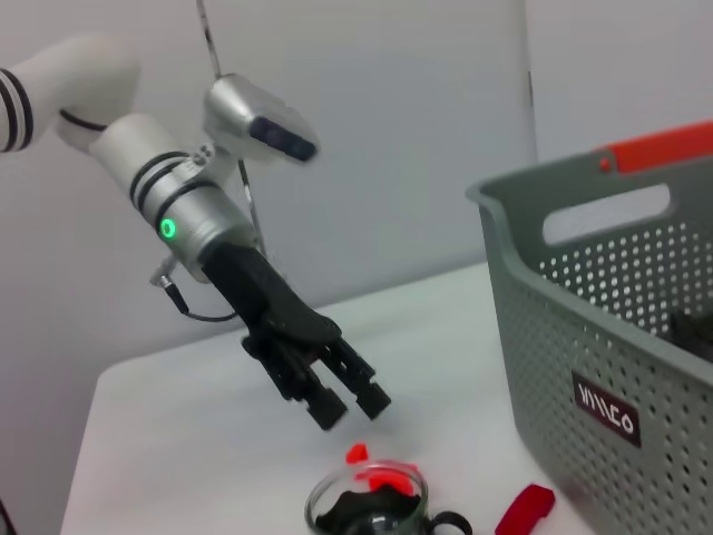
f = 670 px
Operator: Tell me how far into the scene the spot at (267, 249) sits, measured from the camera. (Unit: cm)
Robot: 87.4cm
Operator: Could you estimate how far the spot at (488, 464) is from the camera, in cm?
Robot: 50.8cm
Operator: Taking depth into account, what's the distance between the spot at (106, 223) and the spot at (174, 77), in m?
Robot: 0.194m
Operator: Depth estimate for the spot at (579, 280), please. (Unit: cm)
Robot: 53.9cm
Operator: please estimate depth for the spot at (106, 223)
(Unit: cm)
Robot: 82.3cm
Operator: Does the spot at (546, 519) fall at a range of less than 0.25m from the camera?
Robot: no
